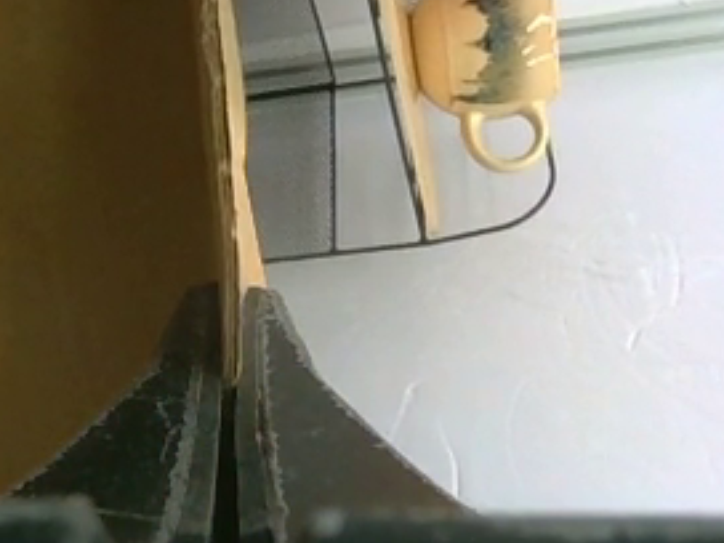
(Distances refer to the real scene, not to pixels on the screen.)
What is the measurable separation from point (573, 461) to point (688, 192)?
21.6 cm

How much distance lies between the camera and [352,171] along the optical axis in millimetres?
779

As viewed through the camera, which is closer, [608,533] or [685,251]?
[608,533]

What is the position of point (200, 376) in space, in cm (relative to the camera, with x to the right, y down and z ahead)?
(-1.7, 1.1, 10.7)

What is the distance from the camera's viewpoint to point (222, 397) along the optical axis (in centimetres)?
10.1

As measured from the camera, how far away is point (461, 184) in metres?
0.78

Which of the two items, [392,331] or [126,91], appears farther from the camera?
[392,331]

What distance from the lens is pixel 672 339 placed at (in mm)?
695

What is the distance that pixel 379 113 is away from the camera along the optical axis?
2.644 feet

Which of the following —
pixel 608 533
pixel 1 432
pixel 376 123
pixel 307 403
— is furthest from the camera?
pixel 376 123

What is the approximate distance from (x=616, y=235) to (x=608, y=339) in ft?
0.27

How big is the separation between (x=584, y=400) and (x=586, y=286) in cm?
8.4

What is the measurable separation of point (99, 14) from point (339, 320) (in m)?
0.57

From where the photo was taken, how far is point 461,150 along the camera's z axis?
75.8cm

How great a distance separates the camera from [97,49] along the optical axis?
0.562 feet

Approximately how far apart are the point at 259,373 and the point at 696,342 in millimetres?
625

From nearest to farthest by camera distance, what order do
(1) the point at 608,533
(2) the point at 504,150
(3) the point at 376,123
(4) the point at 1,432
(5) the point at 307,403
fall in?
(1) the point at 608,533, (5) the point at 307,403, (4) the point at 1,432, (2) the point at 504,150, (3) the point at 376,123

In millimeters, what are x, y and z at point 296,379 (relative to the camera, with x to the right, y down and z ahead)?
(-7, 11, 107)

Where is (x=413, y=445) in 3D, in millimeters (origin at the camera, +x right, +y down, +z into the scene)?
(31, 109, 681)

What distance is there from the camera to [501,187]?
77.6 centimetres

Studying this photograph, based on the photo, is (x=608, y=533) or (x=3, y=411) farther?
(x=3, y=411)

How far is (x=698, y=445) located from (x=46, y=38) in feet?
1.85

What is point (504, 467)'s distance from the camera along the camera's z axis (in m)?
0.67
